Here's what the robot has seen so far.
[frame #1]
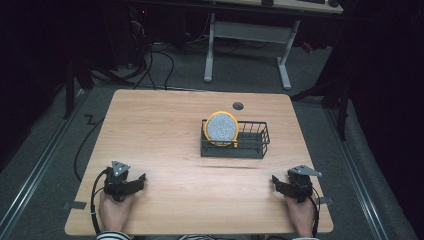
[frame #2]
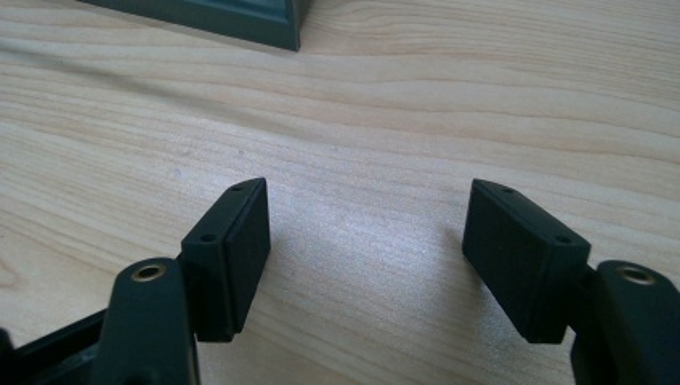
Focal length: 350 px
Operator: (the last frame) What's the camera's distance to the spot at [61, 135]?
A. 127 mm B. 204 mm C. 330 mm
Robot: A.
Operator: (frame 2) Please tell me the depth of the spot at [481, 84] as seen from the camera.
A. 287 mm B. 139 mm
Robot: B.
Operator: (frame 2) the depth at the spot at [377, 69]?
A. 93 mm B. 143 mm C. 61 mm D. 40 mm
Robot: B.
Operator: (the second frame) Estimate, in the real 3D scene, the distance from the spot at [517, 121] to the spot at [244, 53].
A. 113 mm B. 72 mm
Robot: A.
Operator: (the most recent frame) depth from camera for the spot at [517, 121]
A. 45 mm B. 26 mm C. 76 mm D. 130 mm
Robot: D.
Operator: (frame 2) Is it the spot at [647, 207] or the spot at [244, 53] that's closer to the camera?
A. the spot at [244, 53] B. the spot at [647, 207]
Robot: B.
